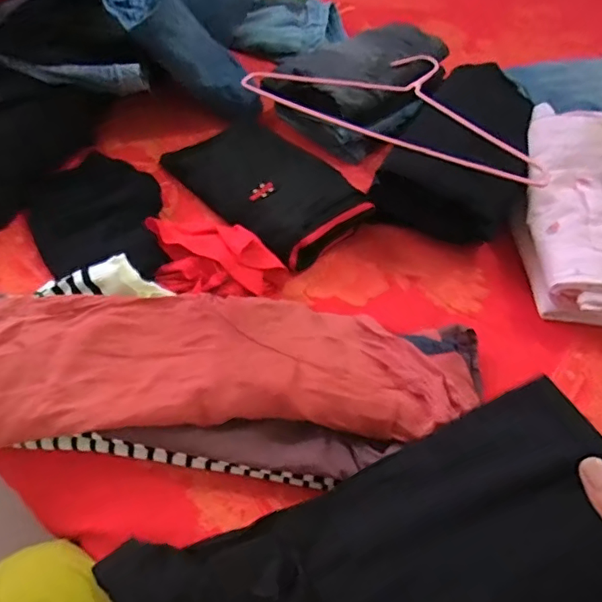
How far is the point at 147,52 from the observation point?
2.345ft

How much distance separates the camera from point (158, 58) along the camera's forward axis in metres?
0.719

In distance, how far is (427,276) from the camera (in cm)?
66.5

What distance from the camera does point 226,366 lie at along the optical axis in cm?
46.5

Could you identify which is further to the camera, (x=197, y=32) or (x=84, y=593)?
(x=197, y=32)

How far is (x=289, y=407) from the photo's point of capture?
0.458m

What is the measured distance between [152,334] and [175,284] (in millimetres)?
133

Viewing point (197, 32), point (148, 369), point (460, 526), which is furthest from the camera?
point (197, 32)

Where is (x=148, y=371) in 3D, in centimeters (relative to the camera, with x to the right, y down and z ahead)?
(-13.3, 6.2, 46.2)

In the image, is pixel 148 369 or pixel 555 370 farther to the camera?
pixel 555 370

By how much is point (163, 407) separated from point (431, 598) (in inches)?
10.23

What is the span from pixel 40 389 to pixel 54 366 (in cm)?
2.2

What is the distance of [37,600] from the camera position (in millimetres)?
400

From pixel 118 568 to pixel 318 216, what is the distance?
436 mm

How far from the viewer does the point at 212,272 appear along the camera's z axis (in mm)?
591

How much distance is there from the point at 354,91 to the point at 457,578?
2.013 ft

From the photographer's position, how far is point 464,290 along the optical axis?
66.1cm

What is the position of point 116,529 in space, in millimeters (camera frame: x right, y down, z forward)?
(-159, 196, 458)

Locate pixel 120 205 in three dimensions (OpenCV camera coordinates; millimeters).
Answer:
(-234, -124, 684)

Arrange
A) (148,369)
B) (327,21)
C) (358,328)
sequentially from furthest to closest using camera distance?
(327,21), (358,328), (148,369)

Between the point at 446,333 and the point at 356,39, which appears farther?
the point at 356,39

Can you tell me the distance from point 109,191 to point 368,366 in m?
0.421

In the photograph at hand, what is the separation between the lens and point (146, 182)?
70.0 centimetres
